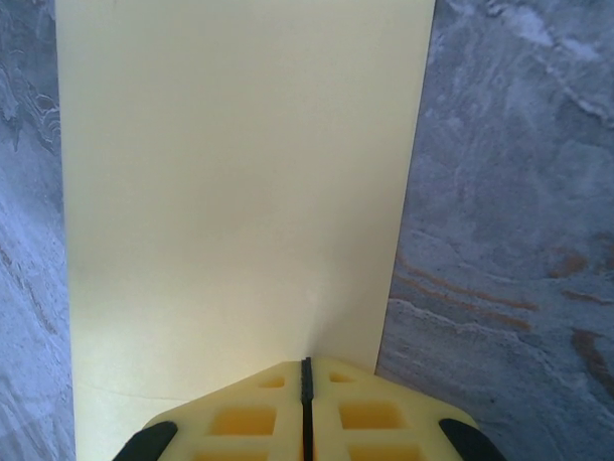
[request] Am I right that point <576, 380> is closer to the camera than point <248, 89>, or not?
Options: Yes | No
[reply] Yes
[request] Need depth of point <335, 198> from the camera.
Options: 6 inches | 3 inches
[reply] 3 inches
[request] distance camera point <102, 103>
Options: 3 inches | 5 inches
[reply] 5 inches
